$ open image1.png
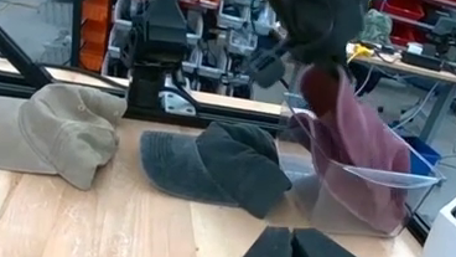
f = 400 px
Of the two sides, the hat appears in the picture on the left.
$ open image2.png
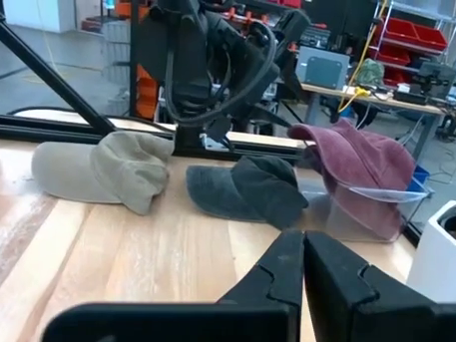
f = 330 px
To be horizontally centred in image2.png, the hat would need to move right.
